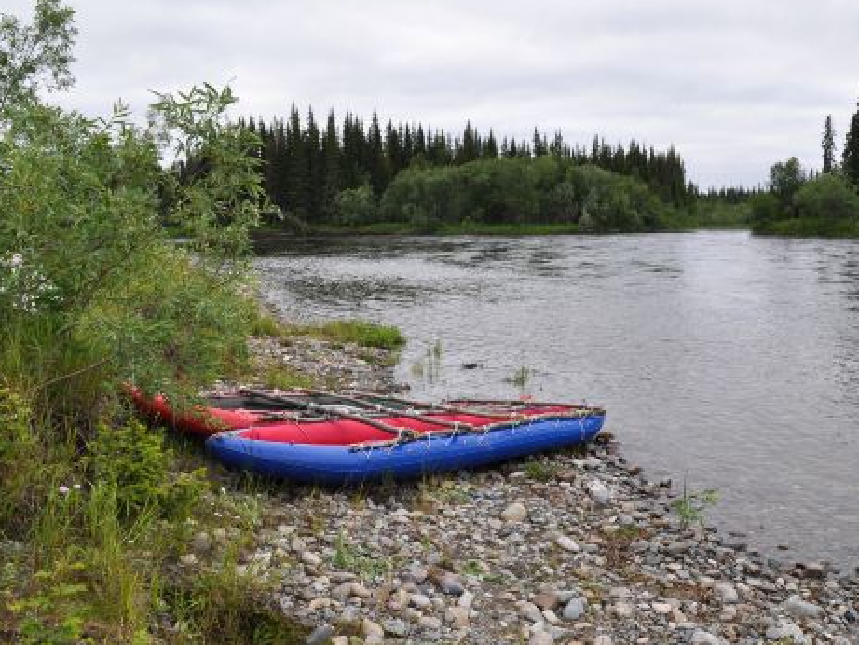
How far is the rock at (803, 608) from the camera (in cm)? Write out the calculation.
Edge pixels: (785, 600), (818, 617)
Real size ≈ 33.2 cm
Size in the image = √((818 - 785)² + (617 - 600)²) = 37 px
Focal length ≈ 850 px
Depth = focal length × real size / size in the image = 850 × 33.2 / 37 = 762.7 cm
